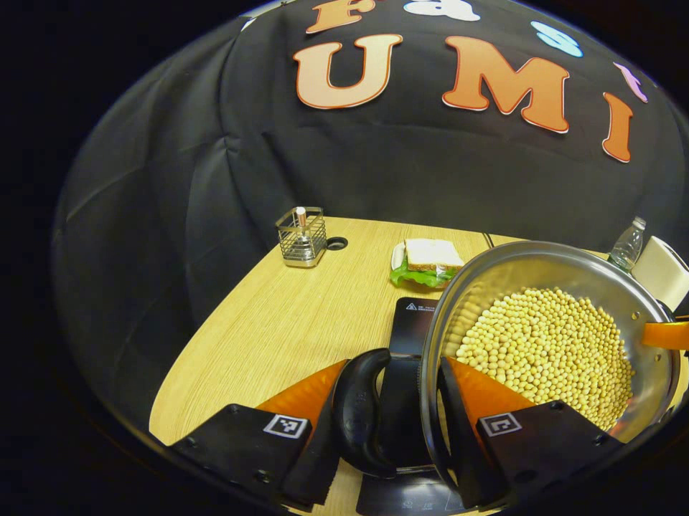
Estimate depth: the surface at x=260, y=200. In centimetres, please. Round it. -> 66 centimetres.
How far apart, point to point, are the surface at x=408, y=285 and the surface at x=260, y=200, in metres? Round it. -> 0.54 metres.
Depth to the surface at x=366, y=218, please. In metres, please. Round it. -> 0.62 metres.
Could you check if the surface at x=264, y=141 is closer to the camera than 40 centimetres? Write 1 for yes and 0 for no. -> 0
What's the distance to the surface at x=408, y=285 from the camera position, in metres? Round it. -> 0.38 metres.
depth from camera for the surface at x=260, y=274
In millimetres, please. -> 429 millimetres.
